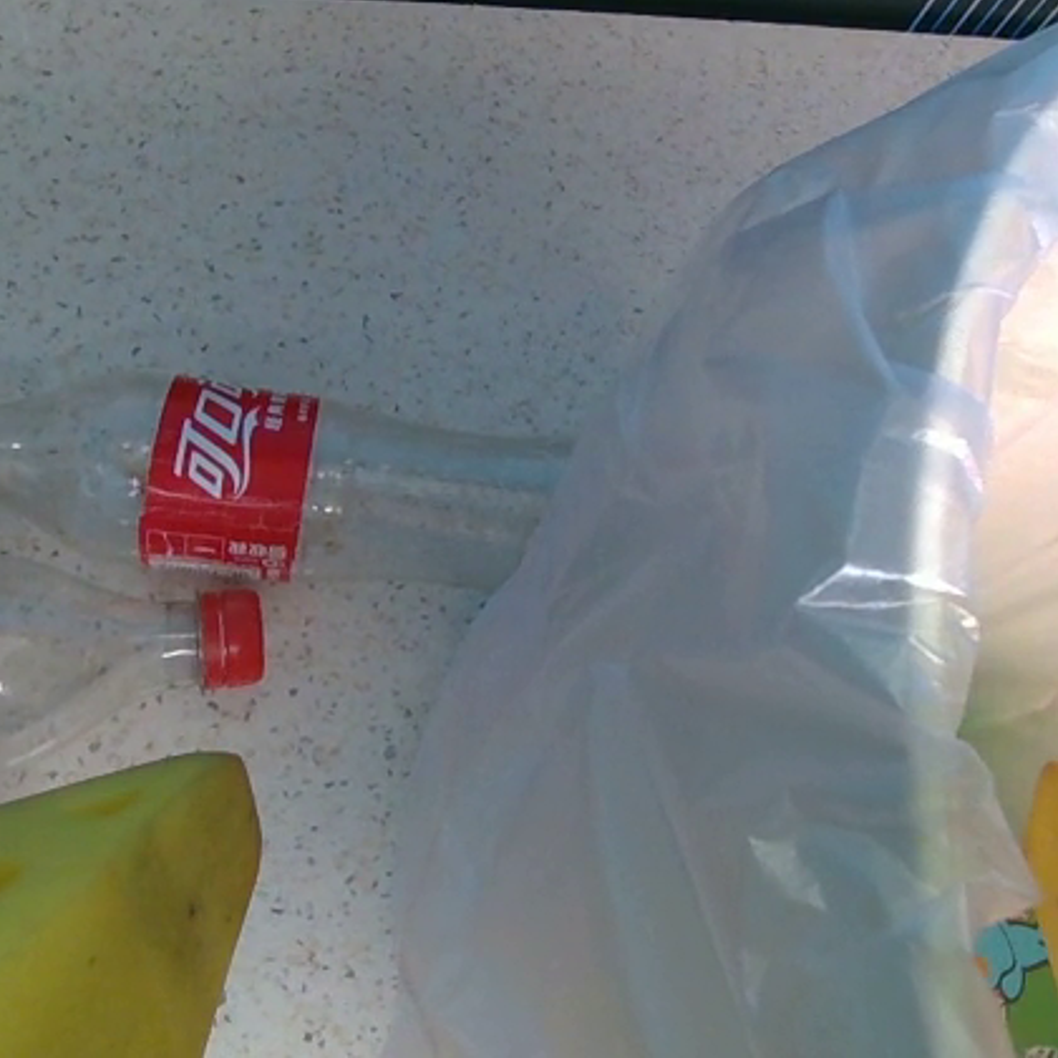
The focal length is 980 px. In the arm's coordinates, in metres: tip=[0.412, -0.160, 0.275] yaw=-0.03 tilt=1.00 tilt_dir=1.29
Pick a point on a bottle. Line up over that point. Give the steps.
Bottle: pixel (167, 472)
Spot straight below the gripper: (340, 910)
Offset right in the picture ≈ -0.072 m
Offset up in the picture ≈ 0.115 m
Picture right, in the arm's axes = (cos(yaw), sin(yaw)) = (cos(-0.03), sin(-0.03)) = (1.000, -0.030)
Picture up, in the arm's axes = (-sin(yaw), cos(yaw)) = (0.030, 1.000)
Move = offset right × picture right + offset up × picture up = -0.072 × (1.000, -0.030) + 0.115 × (0.030, 1.000) = (-0.069, 0.117) m
Goal = tip + move = (0.412, -0.160) + (-0.069, 0.117) = (0.343, -0.043) m
Length of the move = √((-0.069)² + 0.117²) = 0.136 m
Already lined up (within 0.02 m)? 0.136 ≥ 0.02, so no
